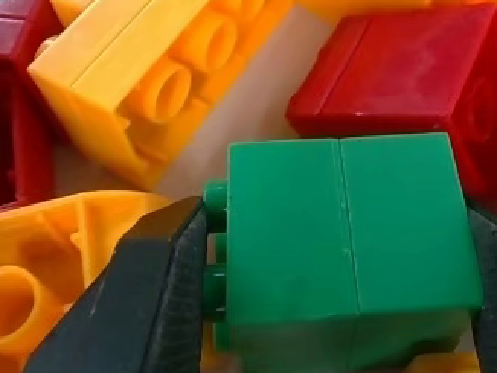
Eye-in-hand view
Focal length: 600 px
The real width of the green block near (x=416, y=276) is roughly 1.8 cm.
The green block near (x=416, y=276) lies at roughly 8.5 cm from the camera.
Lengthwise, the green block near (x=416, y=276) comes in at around 3.4 cm.
